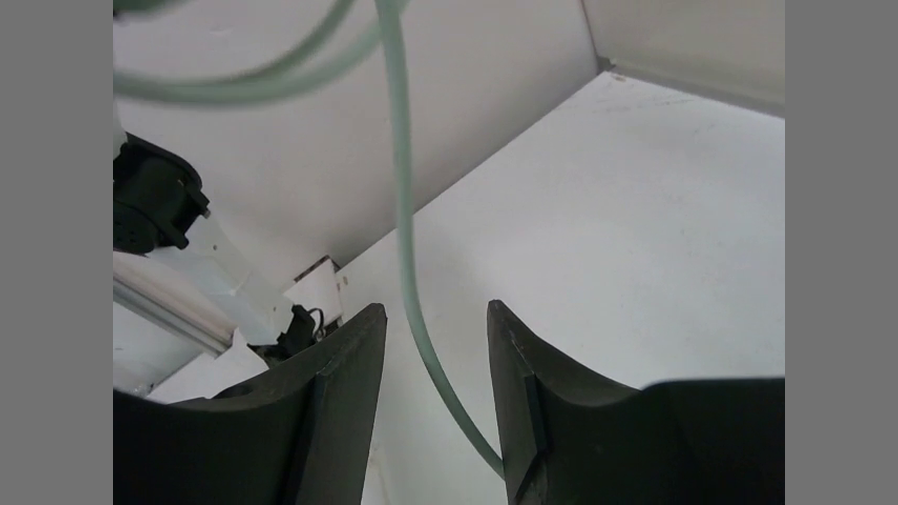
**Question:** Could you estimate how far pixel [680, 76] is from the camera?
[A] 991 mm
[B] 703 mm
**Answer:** [B]

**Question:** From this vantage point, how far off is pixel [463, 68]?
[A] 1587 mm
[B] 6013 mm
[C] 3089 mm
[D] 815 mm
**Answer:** [D]

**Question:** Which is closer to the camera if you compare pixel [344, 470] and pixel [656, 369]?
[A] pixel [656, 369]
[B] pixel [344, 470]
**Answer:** [B]

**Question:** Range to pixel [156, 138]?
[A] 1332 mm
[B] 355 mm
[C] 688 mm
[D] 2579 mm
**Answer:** [C]

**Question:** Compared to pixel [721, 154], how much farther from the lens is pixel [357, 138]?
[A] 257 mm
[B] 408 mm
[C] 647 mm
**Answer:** [A]

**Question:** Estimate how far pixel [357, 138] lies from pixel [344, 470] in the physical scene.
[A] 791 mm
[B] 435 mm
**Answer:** [A]

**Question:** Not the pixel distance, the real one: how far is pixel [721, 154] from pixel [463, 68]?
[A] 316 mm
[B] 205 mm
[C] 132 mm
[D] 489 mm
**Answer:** [D]

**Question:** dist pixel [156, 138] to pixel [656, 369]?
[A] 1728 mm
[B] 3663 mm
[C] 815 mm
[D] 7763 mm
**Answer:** [C]

